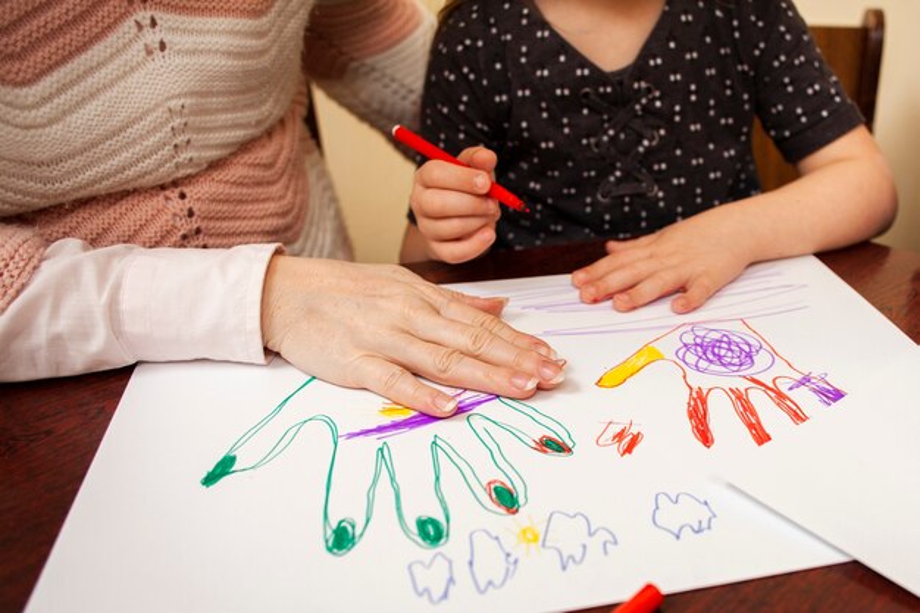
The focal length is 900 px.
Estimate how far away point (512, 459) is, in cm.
46.0
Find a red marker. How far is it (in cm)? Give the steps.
Position in the image: (451, 159)
Endpoints: (393, 127), (529, 210)
Size in pixels = sqrt((529 - 393)**2 + (210 - 127)**2) = 159 px
True size ~ 10.8 cm
Depth = focal length * true size / size in pixels = 900 * 10.8 / 159 = 61.1 cm
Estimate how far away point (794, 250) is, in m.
0.649
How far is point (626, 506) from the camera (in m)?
0.430
